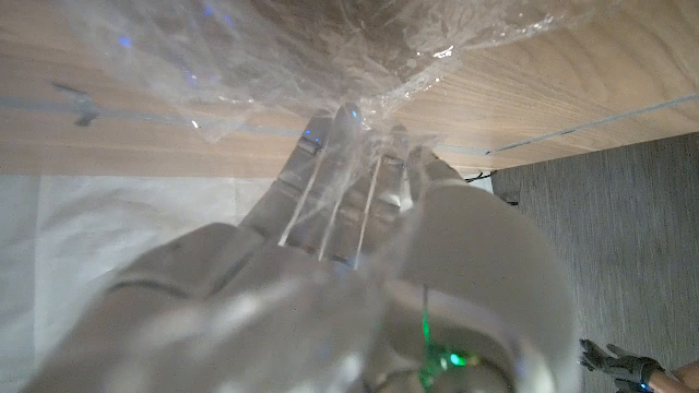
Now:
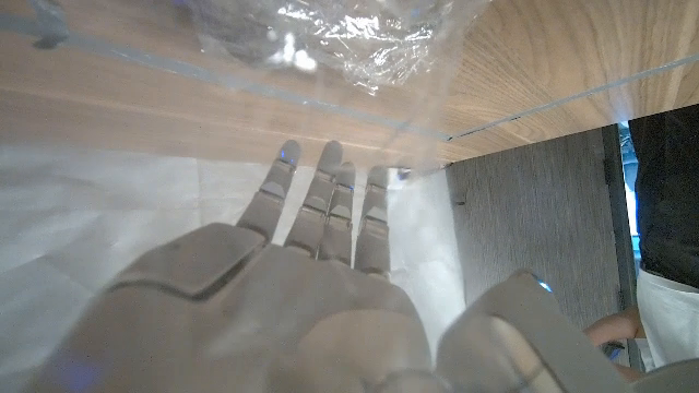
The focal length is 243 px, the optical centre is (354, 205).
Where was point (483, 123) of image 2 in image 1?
[526, 138]
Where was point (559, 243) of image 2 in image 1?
[640, 254]
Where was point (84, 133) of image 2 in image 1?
[138, 167]
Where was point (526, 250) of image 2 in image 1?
[595, 259]
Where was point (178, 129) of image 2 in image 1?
[211, 160]
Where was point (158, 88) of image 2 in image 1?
[184, 137]
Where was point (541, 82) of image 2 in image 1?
[596, 99]
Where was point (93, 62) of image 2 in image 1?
[126, 125]
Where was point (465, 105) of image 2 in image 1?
[499, 125]
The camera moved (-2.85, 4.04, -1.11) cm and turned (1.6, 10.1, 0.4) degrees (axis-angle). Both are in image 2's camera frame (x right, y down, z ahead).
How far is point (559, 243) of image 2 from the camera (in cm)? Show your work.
In image 1: (640, 254)
Lens distortion: small
Corrected for the turn = (640, 254) rotated by (-1.6, -10.1, -0.4) degrees = (556, 251)
Parallax in y = 251 - 243 = 8 px, too small to triangulate
Estimated depth ≈ 143.1 cm
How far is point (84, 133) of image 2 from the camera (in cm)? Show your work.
In image 1: (138, 167)
Lens distortion: small
Corrected for the turn = (138, 167) rotated by (-1.6, -10.1, -0.4) degrees = (47, 169)
Parallax in x = 47 - 84 = -37 px
Pixels from centre = 47 - 354 = -307 px
Depth = (focal length × move right - pixels from centre × move ahead) / parallax = (243 × (-2.85) - (-307) × (-1.11)) / (-37) = (-692.55 - 340.77) / (-37) = -1033.32 / (-37) = 27.9 cm
